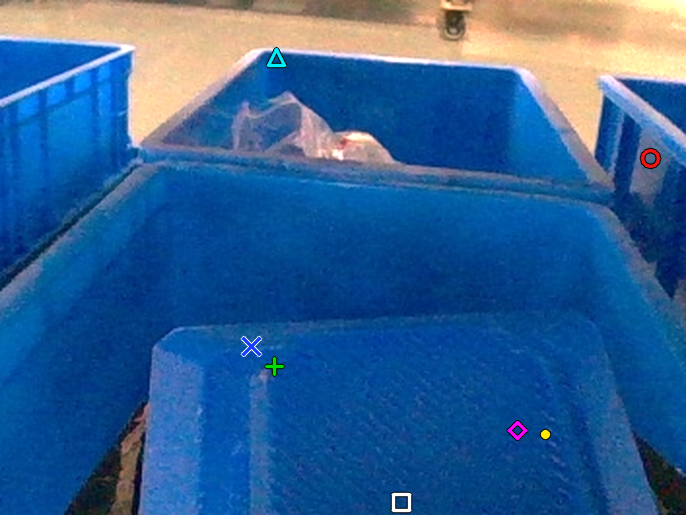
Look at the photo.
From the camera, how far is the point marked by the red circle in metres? Looking through the camera, the point marked by the red circle is about 0.797 m away.
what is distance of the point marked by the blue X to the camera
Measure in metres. The point marked by the blue X lies at roughly 0.073 m from the camera.
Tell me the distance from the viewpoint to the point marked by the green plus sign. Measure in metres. The range from the camera to the point marked by the green plus sign is 0.071 m.
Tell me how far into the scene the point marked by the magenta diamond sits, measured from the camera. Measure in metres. The photo places the point marked by the magenta diamond at a depth of 0.070 m.
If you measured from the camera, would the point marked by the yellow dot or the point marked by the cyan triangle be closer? Between the point marked by the yellow dot and the point marked by the cyan triangle, the one that comes first in depth is the point marked by the yellow dot.
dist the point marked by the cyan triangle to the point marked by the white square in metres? Between the point marked by the cyan triangle and the point marked by the white square, the distance is 0.962 m.
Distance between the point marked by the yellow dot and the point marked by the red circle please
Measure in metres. Straight-line distance, the point marked by the yellow dot to the point marked by the red circle: 0.789 m.
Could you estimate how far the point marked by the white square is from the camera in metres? The depth of the point marked by the white square is 0.065 m.
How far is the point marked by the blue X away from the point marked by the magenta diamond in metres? The vector from the point marked by the blue X to the point marked by the magenta diamond has a length of 0.025 m.
